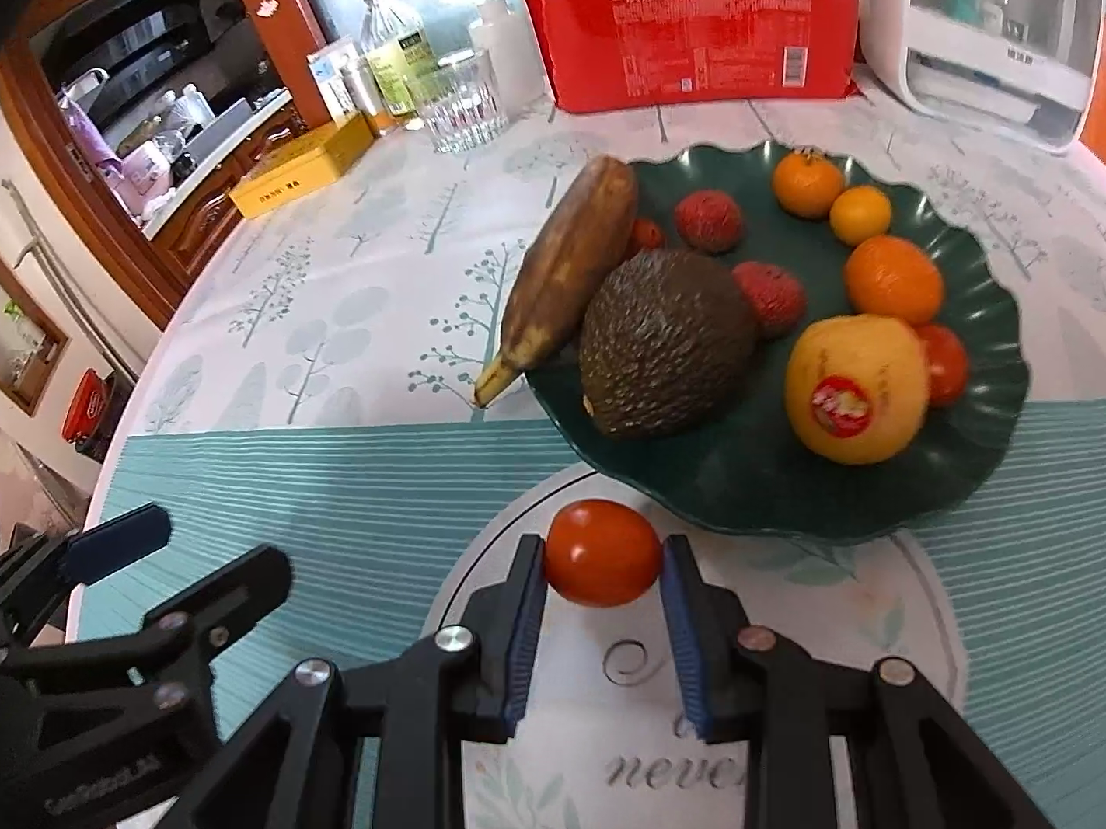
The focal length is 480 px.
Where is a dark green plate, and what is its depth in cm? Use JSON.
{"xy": [772, 496], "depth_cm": 15.0}
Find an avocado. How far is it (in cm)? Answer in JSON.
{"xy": [664, 345], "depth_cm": 14.5}
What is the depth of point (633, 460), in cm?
16.0
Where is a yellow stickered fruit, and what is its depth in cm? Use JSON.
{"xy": [858, 399], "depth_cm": 12.7}
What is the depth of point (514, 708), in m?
0.066
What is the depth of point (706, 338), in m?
0.145
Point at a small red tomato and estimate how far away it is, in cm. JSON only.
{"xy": [603, 552], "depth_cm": 10.7}
